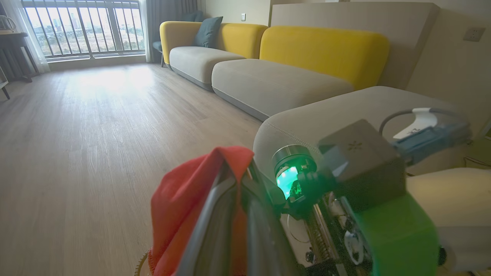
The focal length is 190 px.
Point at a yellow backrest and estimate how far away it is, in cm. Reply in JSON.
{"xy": [345, 54], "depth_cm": 143.2}
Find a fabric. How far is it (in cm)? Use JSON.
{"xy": [275, 87], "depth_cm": 120.6}
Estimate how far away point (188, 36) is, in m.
2.747
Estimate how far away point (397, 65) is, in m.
1.485
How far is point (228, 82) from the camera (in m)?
1.612
